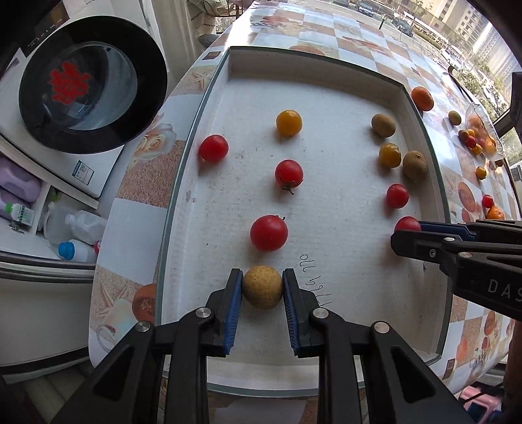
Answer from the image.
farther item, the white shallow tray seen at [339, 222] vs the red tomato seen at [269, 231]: the white shallow tray
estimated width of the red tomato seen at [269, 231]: 0.9 inches
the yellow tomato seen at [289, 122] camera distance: 5.7 inches
